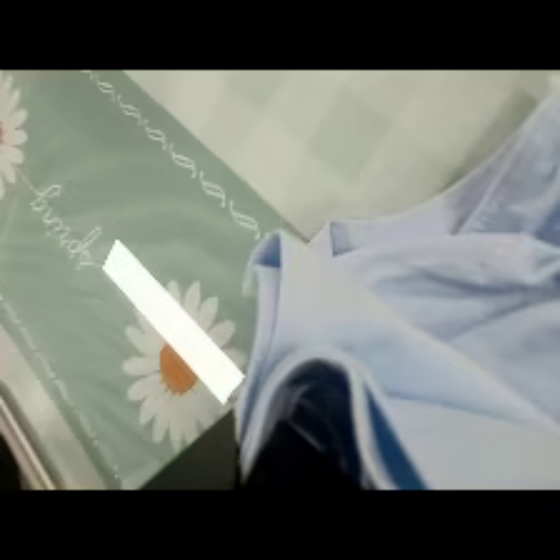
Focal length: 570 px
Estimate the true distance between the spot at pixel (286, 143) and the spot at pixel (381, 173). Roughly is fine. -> 6cm
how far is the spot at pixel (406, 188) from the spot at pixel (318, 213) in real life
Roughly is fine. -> 5cm
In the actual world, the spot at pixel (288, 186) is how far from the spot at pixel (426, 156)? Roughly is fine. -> 8cm
